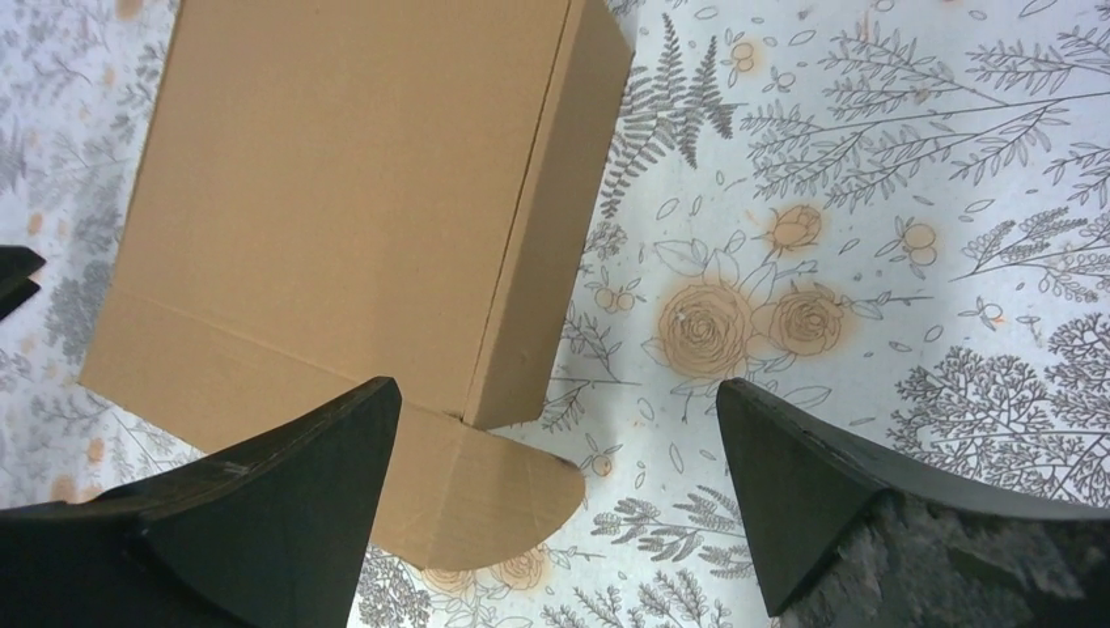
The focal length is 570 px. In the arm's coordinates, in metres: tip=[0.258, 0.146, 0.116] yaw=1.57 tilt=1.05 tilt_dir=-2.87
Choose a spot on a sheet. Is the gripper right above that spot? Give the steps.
Sheet: at (850, 245)
Going straight down, the gripper lands at: (666, 387)
Offset right in the picture ≈ 0.076 m
Offset up in the picture ≈ 0.057 m
Picture right, in the arm's axes = (cos(yaw), sin(yaw)) = (cos(1.57), sin(1.57)) = (0.001, 1.000)
Picture up, in the arm's axes = (-sin(yaw), cos(yaw)) = (-1.000, 0.001)
Move = offset right × picture right + offset up × picture up = 0.076 × (0.001, 1.000) + 0.057 × (-1.000, 0.001) = (-0.057, 0.076) m
Goal = tip + move = (0.258, 0.146) + (-0.057, 0.076) = (0.201, 0.222) m
Distance to move = √((-0.057)² + 0.076²) = 0.095 m
Lined up (within 0.02 m)? 0.095 ≥ 0.02, so no
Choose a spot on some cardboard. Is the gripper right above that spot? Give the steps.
Cardboard: at (368, 182)
Going straight down, the gripper lands at: (666, 387)
Offset right in the picture ≈ -0.113 m
Offset up in the picture ≈ 0.091 m
Picture right, in the arm's axes = (cos(yaw), sin(yaw)) = (cos(1.57), sin(1.57)) = (0.001, 1.000)
Picture up, in the arm's axes = (-sin(yaw), cos(yaw)) = (-1.000, 0.001)
Move = offset right × picture right + offset up × picture up = -0.113 × (0.001, 1.000) + 0.091 × (-1.000, 0.001) = (-0.091, -0.113) m
Goal = tip + move = (0.258, 0.146) + (-0.091, -0.113) = (0.167, 0.033) m
Distance to move = √((-0.091)² + (-0.113)²) = 0.145 m
Lined up (within 0.02 m)? 0.145 ≥ 0.02, so no
